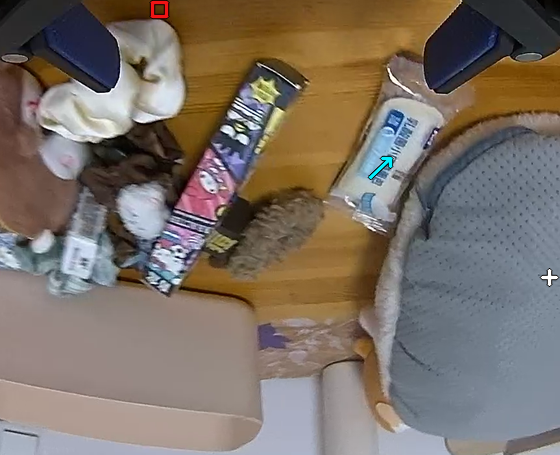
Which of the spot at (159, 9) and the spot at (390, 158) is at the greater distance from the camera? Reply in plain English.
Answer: The spot at (390, 158) is further away.
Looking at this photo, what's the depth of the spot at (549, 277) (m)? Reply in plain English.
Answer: Approximately 0.250 metres.
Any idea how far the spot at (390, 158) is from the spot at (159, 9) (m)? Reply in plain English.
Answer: About 0.151 metres.
